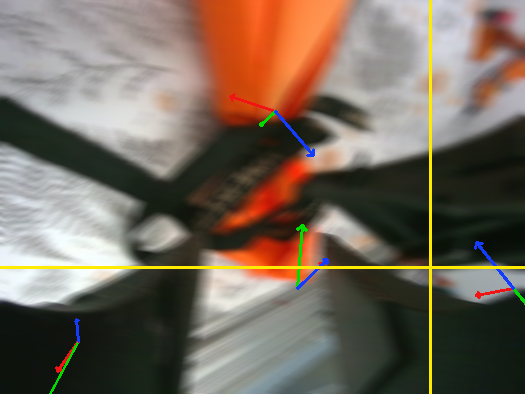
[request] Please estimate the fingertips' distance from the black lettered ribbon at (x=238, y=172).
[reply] 8.9cm
